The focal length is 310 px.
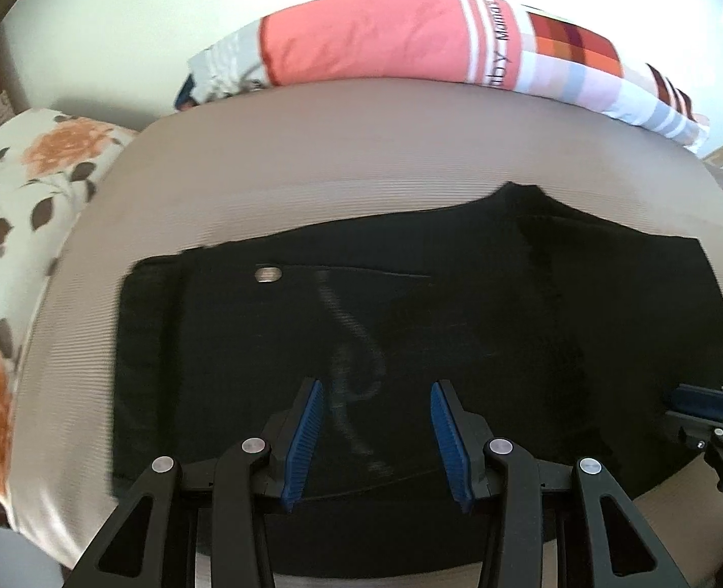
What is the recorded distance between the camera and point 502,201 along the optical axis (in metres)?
0.21

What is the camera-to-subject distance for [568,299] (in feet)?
0.58

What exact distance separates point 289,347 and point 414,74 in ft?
1.39

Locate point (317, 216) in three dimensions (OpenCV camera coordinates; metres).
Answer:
(-0.034, -0.059, 0.231)

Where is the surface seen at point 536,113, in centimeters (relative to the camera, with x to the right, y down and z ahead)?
(23.9, -25.5, 33.3)

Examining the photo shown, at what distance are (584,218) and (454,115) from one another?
0.651 feet

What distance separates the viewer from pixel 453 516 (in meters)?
0.12

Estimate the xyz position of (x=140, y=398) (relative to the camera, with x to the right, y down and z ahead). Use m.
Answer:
(-0.130, 0.059, 0.142)

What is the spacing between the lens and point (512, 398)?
14.8 cm

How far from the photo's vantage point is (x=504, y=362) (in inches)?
6.28

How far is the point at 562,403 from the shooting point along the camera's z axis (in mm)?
141

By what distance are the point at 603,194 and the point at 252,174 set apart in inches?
13.98

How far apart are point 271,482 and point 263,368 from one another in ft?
0.32

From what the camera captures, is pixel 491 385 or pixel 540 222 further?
pixel 540 222

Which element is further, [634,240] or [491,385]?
[634,240]

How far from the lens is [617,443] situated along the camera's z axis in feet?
0.39

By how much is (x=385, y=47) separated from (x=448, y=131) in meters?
0.18

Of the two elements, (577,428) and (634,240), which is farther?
(634,240)

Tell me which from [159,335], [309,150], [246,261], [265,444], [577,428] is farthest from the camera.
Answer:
[309,150]

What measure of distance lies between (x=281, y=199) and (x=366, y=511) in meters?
0.23

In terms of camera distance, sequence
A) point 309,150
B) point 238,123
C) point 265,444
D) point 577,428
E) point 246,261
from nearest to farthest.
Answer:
1. point 265,444
2. point 577,428
3. point 246,261
4. point 309,150
5. point 238,123

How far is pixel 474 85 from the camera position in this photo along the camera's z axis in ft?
1.24

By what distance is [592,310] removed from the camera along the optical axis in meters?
0.17
